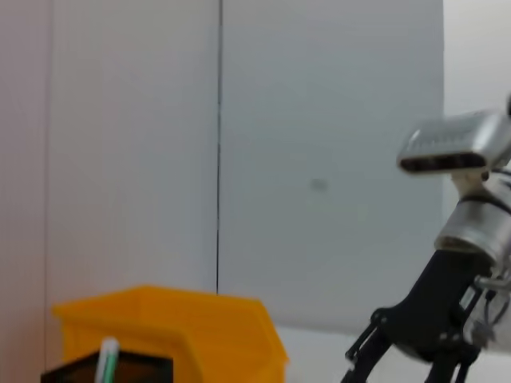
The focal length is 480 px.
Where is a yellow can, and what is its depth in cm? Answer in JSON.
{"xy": [184, 323], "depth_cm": 58.9}
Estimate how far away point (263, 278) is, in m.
0.895
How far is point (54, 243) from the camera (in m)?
0.584
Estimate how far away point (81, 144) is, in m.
0.625
